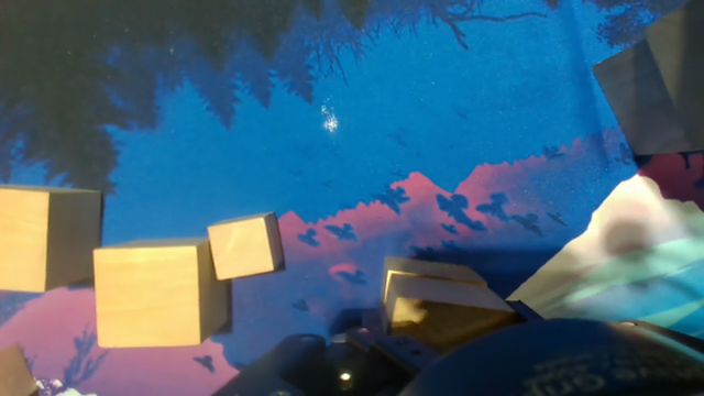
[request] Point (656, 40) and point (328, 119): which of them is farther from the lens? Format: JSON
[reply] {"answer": "point (328, 119)"}
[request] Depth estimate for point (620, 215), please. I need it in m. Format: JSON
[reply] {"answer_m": 0.284}
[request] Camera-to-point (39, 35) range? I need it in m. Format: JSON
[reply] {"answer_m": 0.283}
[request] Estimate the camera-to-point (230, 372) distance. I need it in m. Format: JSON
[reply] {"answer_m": 0.291}
